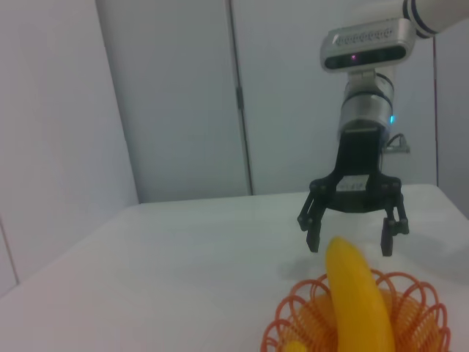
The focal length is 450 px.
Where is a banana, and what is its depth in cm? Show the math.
Pixel: (358, 303)
Edges: (331, 299), (380, 292)
Size in pixels = √((380 - 331)² + (299 - 292)²) = 49 px
Physical size ≈ 3.8 cm
Distance = focal length × physical size / size in pixels = 450 × 3.8 / 49 = 34.9 cm
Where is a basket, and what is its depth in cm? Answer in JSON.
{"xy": [418, 323], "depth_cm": 34.9}
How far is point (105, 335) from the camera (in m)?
0.45
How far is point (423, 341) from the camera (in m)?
0.33
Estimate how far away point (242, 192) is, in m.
0.89
